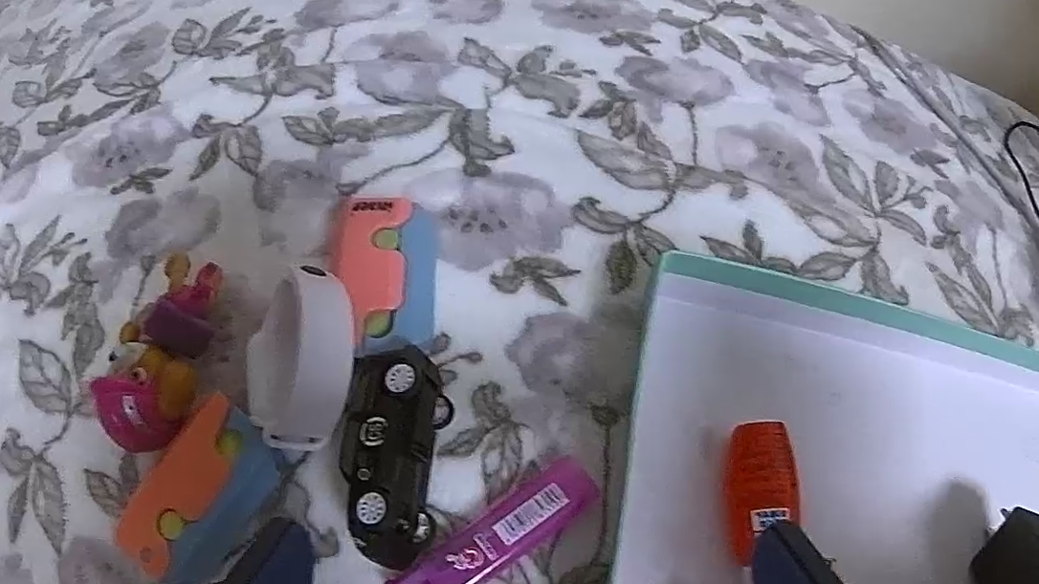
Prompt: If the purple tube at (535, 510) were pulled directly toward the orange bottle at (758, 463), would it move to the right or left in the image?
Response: right

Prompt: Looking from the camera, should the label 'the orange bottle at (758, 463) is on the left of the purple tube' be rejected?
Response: yes

